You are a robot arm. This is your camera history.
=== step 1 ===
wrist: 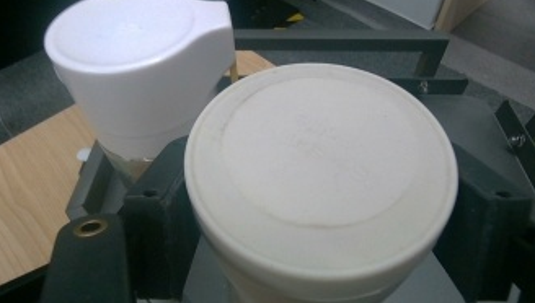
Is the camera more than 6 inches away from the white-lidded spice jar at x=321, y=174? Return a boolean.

false

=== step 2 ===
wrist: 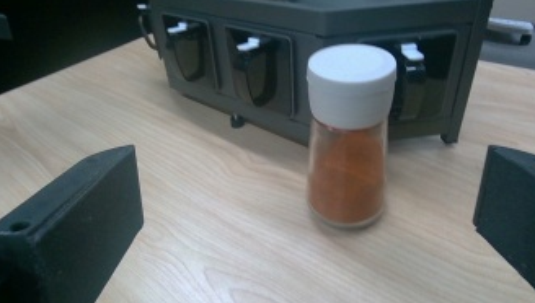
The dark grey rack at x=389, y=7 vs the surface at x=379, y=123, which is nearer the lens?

the surface at x=379, y=123

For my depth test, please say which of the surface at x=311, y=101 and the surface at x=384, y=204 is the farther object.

the surface at x=384, y=204

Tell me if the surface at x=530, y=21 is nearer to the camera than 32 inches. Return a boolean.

false

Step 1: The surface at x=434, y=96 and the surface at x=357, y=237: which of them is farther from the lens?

the surface at x=434, y=96

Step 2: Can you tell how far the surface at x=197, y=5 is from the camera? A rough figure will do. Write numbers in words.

fifteen inches

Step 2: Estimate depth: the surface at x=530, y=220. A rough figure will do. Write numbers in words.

three inches

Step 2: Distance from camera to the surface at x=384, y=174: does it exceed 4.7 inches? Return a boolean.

true

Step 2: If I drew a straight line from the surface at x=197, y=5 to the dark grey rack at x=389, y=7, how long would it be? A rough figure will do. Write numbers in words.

eight inches

